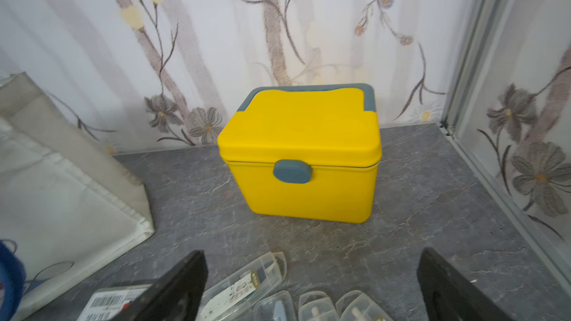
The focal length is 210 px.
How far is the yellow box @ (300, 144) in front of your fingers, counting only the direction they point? Roughly 6 in.
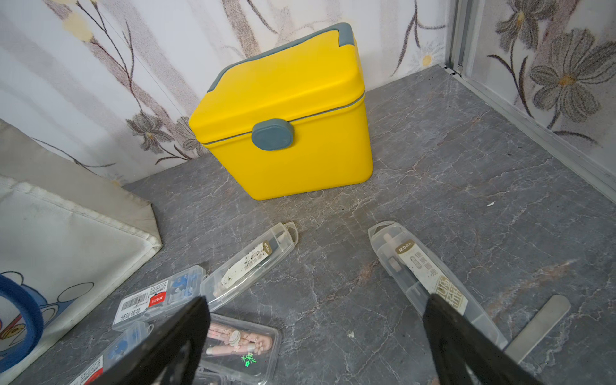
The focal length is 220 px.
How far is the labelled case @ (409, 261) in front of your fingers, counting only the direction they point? Roughly 4 in.
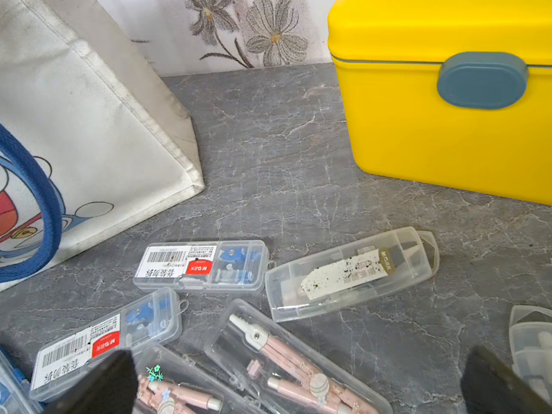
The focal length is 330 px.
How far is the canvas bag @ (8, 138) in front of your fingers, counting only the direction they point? Roughly 6 in.
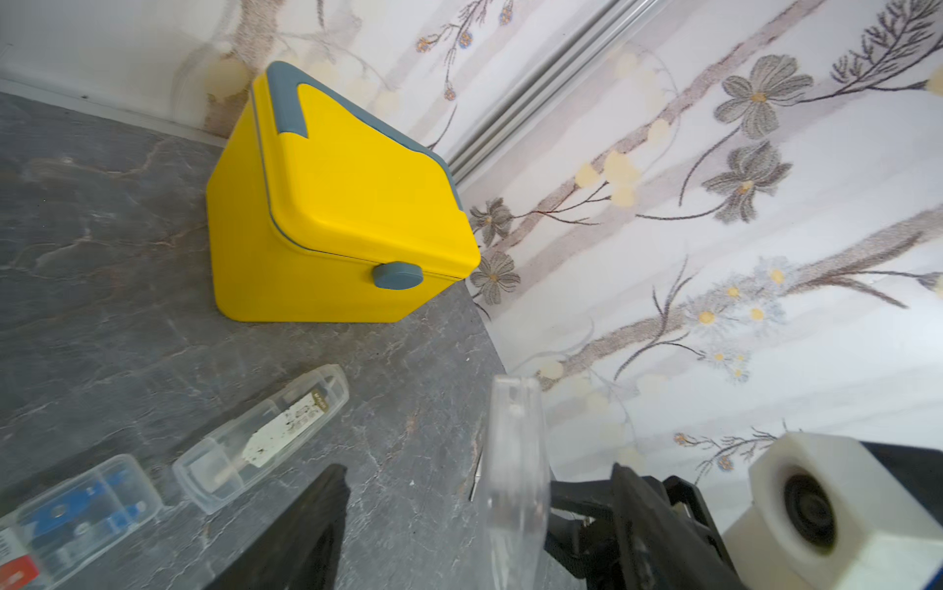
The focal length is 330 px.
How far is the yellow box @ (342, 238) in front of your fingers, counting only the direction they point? Roughly 6 in.
